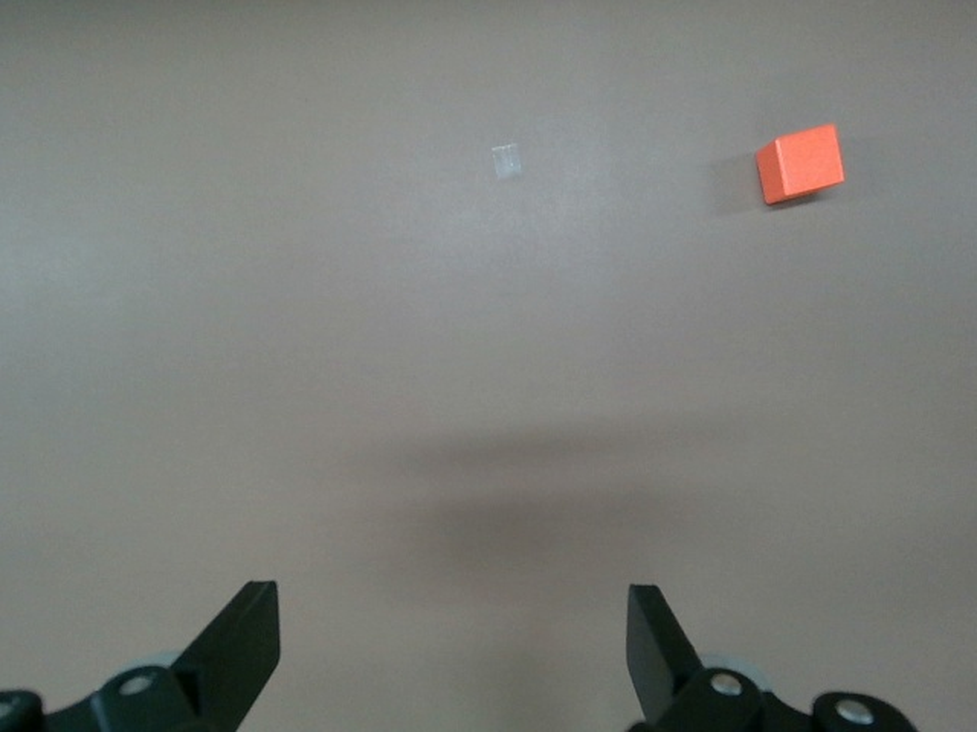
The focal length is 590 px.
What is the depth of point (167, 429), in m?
0.619
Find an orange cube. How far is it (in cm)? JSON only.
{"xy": [799, 163], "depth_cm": 49.7}
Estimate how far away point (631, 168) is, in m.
0.549
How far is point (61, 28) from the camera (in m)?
0.576
